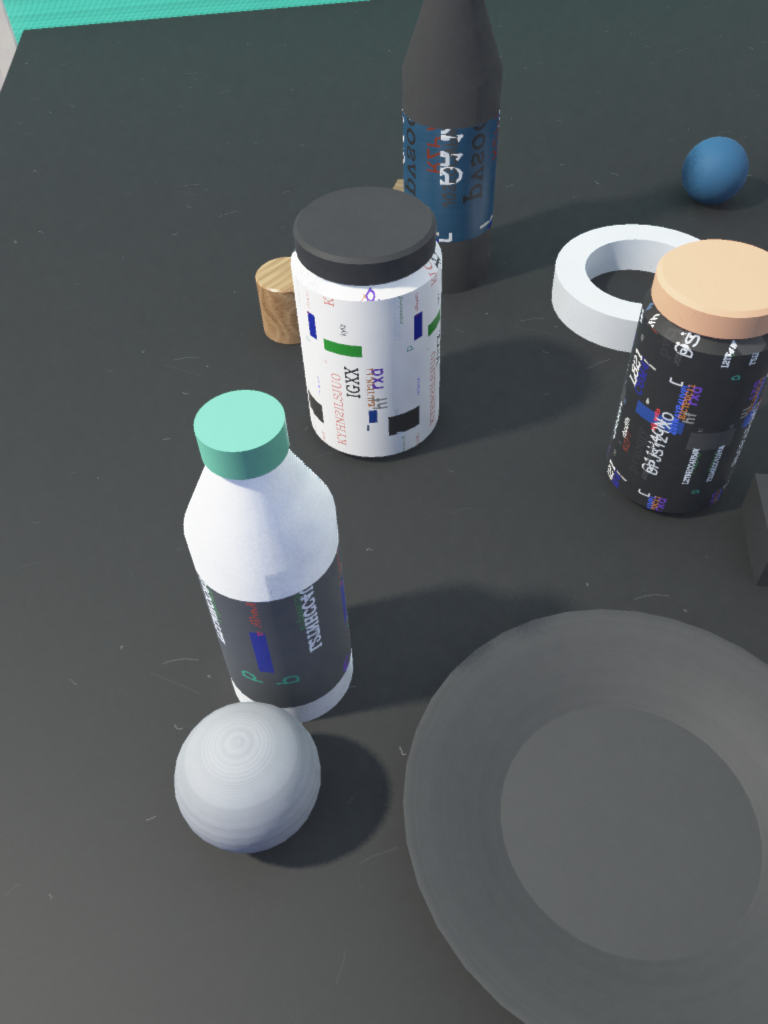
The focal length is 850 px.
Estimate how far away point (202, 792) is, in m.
0.311
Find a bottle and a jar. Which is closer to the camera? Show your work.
Bottle: at (269, 559), depth: about 29.7 cm
Jar: at (369, 318), depth: about 41.2 cm
Compare the depths: 29.7 < 41.2
Closer: bottle
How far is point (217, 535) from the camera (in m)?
0.296
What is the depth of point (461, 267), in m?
0.580
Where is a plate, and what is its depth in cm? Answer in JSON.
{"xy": [600, 821], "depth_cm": 34.4}
